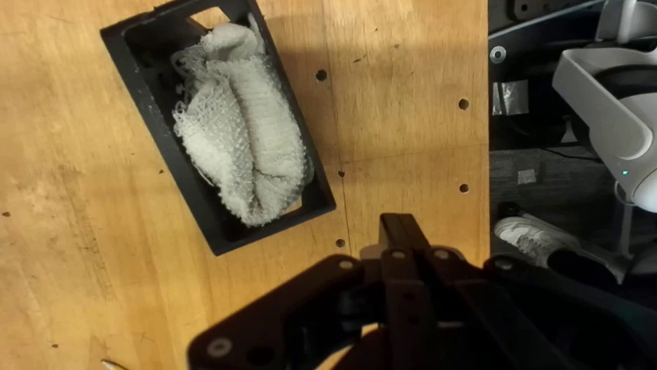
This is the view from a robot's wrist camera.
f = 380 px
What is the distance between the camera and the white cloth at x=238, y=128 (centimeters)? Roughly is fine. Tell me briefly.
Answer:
The scene depth at the white cloth at x=238, y=128 is 22cm.
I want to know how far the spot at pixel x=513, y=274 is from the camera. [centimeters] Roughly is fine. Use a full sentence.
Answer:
The camera's distance to the spot at pixel x=513, y=274 comes out to 11cm.
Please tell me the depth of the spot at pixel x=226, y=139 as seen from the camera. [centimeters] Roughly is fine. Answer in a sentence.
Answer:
The z-distance from the camera to the spot at pixel x=226, y=139 is 21cm.
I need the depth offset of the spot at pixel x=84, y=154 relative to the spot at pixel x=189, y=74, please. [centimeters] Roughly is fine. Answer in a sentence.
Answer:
Taking the spot at pixel x=189, y=74 as the reference, the spot at pixel x=84, y=154 is farther away by 8cm.
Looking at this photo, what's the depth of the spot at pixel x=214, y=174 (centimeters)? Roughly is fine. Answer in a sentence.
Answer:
The picture puts the spot at pixel x=214, y=174 at a depth of 22cm.
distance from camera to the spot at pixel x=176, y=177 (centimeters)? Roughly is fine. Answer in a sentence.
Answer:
Along the camera's viewing axis, the spot at pixel x=176, y=177 is 21cm out.
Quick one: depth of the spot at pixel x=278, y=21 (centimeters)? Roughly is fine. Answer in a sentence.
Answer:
Along the camera's viewing axis, the spot at pixel x=278, y=21 is 32cm out.
